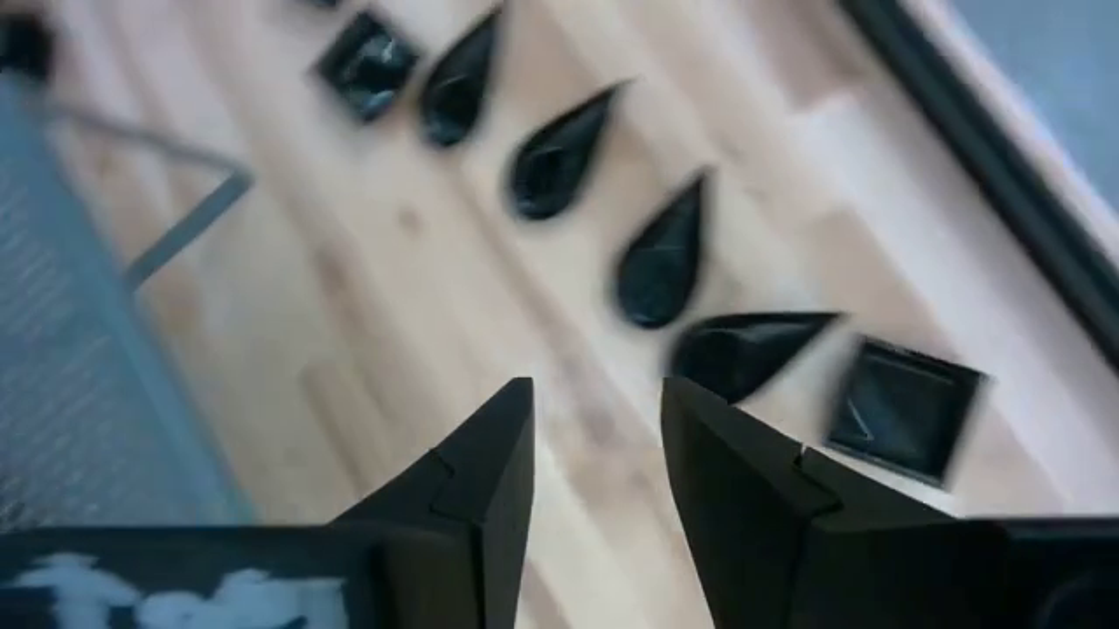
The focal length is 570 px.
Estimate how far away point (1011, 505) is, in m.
0.28
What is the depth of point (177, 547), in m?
0.03
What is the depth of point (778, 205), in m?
0.32
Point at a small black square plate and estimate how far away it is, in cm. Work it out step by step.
Position in the image: (906, 392)
Endpoints: (881, 466), (923, 354)
Apparent size = sqrt((923 - 881)**2 + (466 - 354)**2) = 120 px
True size ~ 6.1 cm
Depth = focal length * true size / apparent size = 570 * 6.1 / 120 = 29.0 cm
